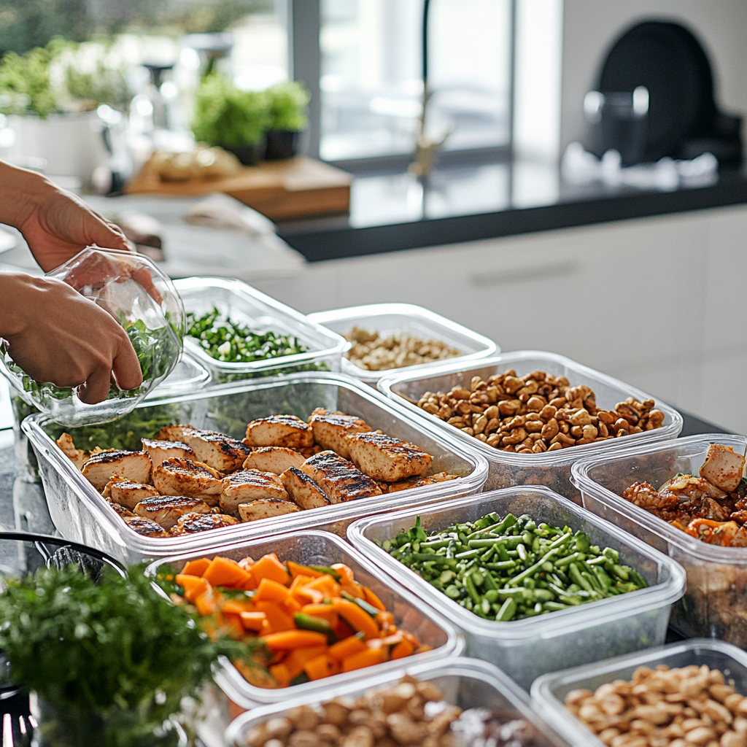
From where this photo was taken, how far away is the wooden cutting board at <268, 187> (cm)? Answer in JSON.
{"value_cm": 208.9}
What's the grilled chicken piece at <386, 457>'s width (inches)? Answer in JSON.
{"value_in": 1.3}
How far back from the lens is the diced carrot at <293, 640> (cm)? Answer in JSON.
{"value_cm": 93.9}
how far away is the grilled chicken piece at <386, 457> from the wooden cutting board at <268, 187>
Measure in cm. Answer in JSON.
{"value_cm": 97.6}
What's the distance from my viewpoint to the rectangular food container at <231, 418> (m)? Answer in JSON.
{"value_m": 1.304}
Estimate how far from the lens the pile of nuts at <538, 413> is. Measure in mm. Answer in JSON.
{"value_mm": 1252}
